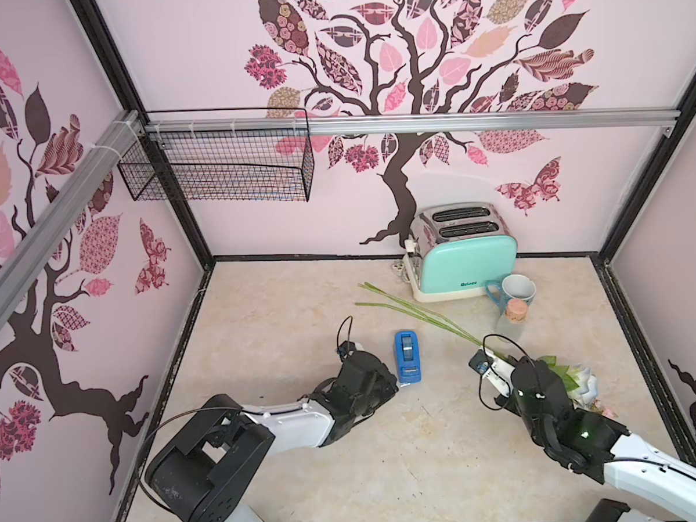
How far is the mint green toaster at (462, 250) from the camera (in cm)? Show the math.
Physical span ~ 24.5 cm
Opposite edges: (462, 202), (462, 298)
Span in the image = 298 - 202 = 96 px
Focal length ~ 420 px
Depth = focal length * physical span / span in the image = 420 * 24.5 / 96 = 107.2 cm
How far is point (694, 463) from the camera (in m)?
0.899
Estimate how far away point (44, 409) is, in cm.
68.8
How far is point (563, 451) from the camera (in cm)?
58.2
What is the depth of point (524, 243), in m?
1.212
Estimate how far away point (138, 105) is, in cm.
89.3
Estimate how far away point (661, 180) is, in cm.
104.1
